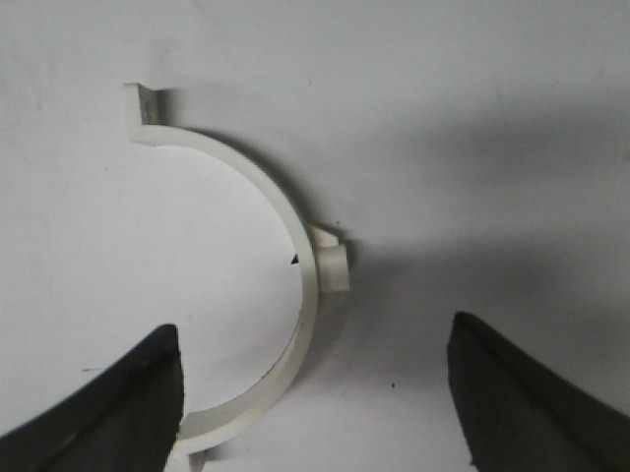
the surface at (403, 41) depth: 19 centimeters
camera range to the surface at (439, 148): 19 centimeters
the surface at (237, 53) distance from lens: 19 centimeters
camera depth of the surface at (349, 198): 19 centimeters
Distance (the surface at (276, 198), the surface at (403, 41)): 8 centimeters
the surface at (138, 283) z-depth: 20 centimeters
